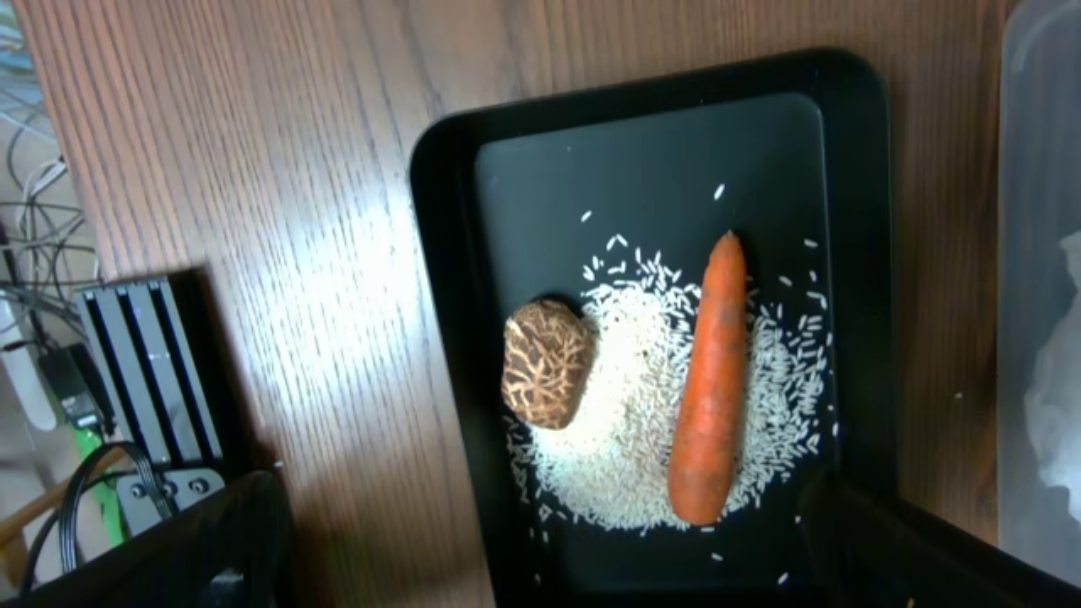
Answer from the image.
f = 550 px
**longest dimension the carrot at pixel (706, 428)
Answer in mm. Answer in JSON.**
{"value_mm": 136}

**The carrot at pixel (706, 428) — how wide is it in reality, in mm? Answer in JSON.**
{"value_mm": 24}

